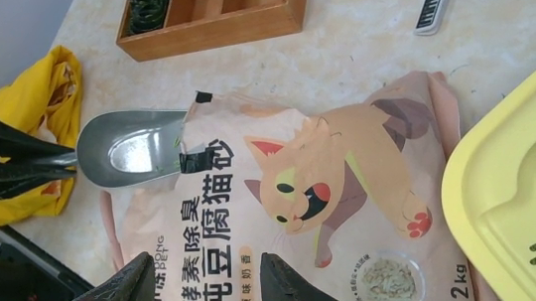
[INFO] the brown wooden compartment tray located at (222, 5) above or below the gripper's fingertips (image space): above
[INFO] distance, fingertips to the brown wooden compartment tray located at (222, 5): 41.3 centimeters
